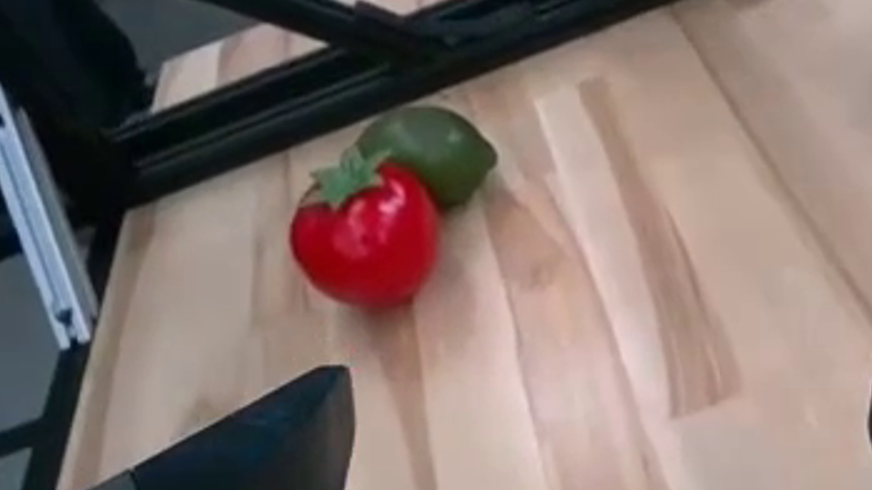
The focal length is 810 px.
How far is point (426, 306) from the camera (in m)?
0.396
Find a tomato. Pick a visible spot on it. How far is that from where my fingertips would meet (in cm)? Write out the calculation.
Where the fingertips would meet: pixel (633, 410), depth ~ 10.9 cm
Tomato: pixel (363, 236), depth ~ 36.2 cm
Ahead = object depth - fingertip depth = 36.2 - 10.9 = 25.3 cm
Right of the fingertips ~ -9.6 cm
Down from the fingertips ~ -3.5 cm
Distance = sqrt(ahead**2 + right**2 + down**2) = sqrt(25.3**2 + (-9.6)**2 + (-3.5)**2) = 27.3 cm
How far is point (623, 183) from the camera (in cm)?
41.4
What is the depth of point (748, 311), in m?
0.340
